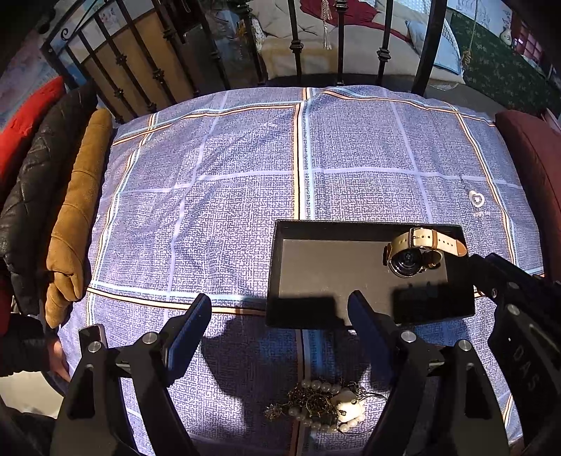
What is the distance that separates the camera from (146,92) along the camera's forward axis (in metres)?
0.549

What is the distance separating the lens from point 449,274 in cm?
18.7

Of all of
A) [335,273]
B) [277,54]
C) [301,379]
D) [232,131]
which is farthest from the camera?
[277,54]

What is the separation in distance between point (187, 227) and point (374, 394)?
0.281m

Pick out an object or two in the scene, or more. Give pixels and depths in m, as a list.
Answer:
- bed [217,196]: 0.258 m

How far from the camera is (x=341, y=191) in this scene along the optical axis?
24.7 centimetres

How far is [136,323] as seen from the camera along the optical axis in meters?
0.207

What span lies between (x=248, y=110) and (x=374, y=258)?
30.2 centimetres

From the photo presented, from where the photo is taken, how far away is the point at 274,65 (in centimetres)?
79.0

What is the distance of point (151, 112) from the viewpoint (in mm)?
635

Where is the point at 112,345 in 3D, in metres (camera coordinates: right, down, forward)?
(-0.228, 0.149, 0.197)

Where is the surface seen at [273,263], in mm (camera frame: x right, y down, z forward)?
(-6, 24, 188)

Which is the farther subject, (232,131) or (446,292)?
(232,131)

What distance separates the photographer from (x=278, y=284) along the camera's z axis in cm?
21.1

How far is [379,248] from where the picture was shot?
0.216 metres

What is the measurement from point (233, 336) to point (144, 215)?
21.2 centimetres

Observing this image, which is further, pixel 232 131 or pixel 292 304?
pixel 232 131

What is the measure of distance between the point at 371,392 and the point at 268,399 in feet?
0.332
